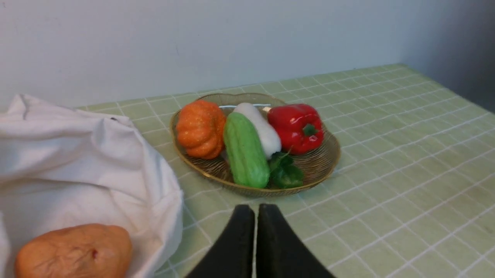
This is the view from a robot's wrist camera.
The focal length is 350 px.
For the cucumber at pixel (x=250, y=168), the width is 46 mm.
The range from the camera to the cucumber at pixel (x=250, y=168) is 427 mm.
